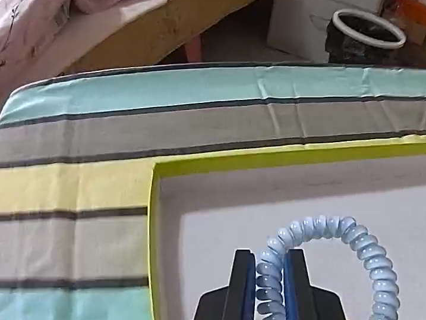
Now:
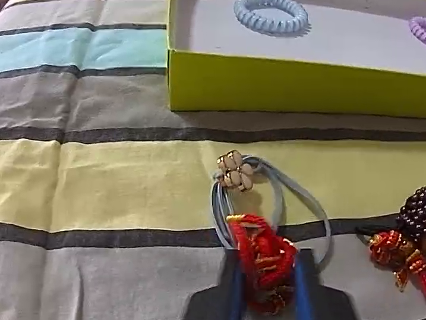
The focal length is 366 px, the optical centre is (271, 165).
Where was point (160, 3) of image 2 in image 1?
[139, 230]
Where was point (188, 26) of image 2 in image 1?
[177, 279]
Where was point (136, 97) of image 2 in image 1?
out of view
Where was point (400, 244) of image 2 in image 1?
out of view
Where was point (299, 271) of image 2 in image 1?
on the gripper
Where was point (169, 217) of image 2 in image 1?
out of view
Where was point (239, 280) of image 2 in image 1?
on the gripper
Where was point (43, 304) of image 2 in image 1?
out of view
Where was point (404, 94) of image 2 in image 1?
out of view
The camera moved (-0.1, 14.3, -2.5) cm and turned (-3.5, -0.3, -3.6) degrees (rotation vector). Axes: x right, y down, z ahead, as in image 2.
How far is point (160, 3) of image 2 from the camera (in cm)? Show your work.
In image 1: (139, 230)
Lens distortion: too large to triangulate
Estimated depth ~ 24.6 cm
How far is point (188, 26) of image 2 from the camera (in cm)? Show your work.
In image 1: (177, 279)
Lens distortion: too large to triangulate
Estimated depth ~ 22.9 cm
